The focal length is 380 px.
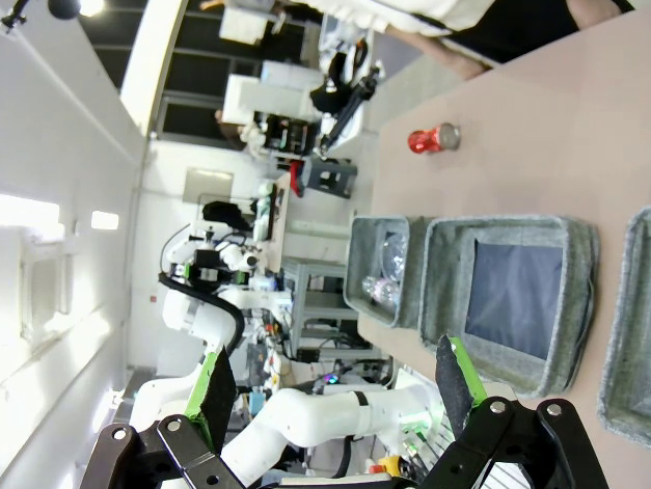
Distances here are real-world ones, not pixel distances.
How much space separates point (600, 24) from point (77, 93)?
355.2 cm

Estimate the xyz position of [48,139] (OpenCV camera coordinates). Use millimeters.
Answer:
(-2114, -818, 2285)

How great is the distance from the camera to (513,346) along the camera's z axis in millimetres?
509

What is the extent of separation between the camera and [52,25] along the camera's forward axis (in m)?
1.85

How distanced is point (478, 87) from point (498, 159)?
0.545ft

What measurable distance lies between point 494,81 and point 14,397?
2805 millimetres

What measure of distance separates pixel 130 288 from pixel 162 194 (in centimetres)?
149.4

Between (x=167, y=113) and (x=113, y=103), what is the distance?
1.61 m

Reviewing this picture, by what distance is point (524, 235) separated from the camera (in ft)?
1.67

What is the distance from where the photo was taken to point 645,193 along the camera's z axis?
12.78 inches

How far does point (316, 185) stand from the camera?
11.695 ft

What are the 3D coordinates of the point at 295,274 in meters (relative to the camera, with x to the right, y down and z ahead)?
(-0.184, 0.183, 2.317)

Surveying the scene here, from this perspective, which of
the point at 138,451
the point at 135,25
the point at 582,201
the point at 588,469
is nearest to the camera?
the point at 588,469

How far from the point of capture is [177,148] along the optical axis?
210.15 inches

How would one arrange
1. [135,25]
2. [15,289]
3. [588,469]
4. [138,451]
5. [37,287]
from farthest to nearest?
[135,25], [37,287], [15,289], [138,451], [588,469]

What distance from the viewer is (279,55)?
5.63 meters

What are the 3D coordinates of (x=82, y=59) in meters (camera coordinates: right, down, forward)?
(-2.119, -1.636, 2.570)

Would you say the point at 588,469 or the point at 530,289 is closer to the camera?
the point at 588,469

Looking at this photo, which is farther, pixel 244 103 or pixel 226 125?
pixel 226 125

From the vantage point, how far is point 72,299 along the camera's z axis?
2.86 meters

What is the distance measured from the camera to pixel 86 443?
3.00 metres

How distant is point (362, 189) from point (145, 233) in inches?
135.45

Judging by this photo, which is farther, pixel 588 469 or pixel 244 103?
pixel 244 103
